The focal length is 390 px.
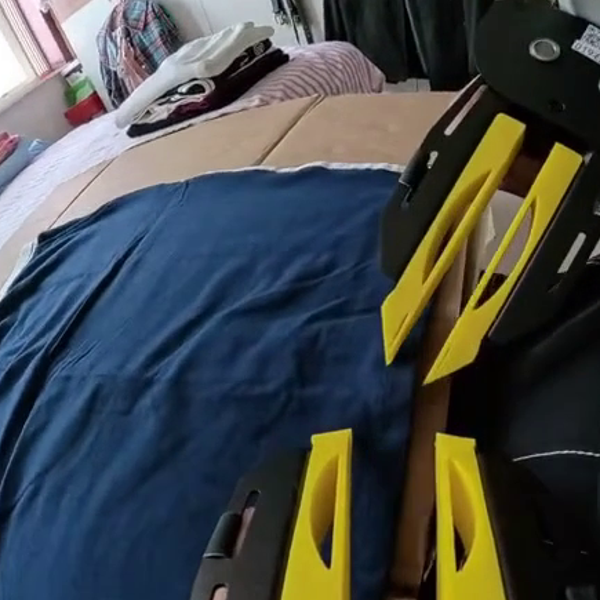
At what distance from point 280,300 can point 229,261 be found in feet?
0.292

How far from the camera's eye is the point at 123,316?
378mm

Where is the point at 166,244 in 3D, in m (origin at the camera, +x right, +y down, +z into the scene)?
(-0.150, -0.068, 0.446)

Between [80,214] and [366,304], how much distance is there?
26.31 inches

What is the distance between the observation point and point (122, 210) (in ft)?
1.925

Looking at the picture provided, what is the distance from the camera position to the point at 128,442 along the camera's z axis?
26.7 centimetres

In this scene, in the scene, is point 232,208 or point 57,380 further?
point 232,208

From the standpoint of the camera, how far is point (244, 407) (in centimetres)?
25.2

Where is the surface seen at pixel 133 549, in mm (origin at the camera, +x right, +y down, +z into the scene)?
(-117, 148, 207)

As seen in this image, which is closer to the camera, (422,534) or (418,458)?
(422,534)

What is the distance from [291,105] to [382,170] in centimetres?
38.1

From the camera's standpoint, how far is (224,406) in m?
0.259

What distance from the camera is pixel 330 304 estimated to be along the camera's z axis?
293mm

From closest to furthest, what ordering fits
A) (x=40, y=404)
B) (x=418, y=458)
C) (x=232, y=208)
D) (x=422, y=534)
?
1. (x=422, y=534)
2. (x=418, y=458)
3. (x=40, y=404)
4. (x=232, y=208)

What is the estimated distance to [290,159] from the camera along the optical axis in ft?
1.717

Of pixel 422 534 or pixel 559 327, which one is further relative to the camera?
pixel 559 327

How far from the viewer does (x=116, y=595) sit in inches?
7.39

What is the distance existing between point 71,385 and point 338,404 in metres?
0.264

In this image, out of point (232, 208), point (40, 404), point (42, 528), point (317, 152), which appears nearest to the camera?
point (42, 528)

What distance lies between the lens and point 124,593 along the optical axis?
0.613 ft

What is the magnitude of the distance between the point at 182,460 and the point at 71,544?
114 millimetres

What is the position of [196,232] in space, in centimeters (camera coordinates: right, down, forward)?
(-11.3, -7.8, 43.9)

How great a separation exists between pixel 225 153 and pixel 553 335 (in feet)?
1.810
